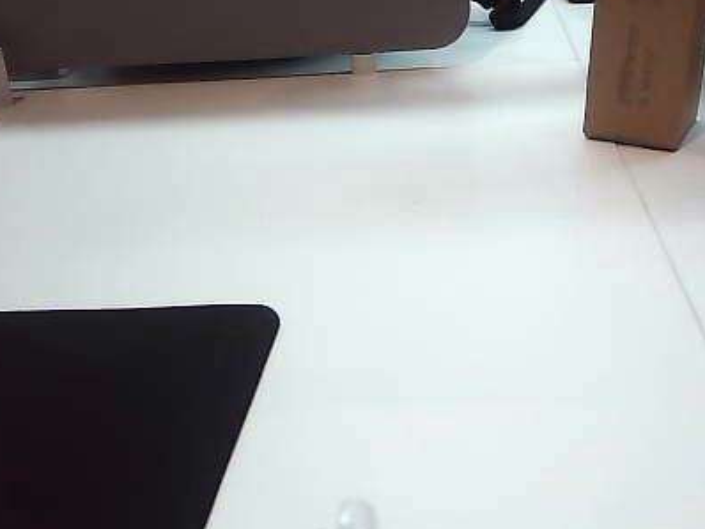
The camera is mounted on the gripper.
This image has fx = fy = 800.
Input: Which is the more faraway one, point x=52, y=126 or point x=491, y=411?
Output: Point x=52, y=126
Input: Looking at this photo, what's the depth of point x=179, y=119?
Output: 68.7 centimeters
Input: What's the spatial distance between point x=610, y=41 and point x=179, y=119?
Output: 35.6 centimeters
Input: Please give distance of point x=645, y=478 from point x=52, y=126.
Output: 58.3 centimeters
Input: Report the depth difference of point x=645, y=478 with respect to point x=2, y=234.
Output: -23.8 centimeters
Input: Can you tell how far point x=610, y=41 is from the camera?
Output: 52.7 centimeters
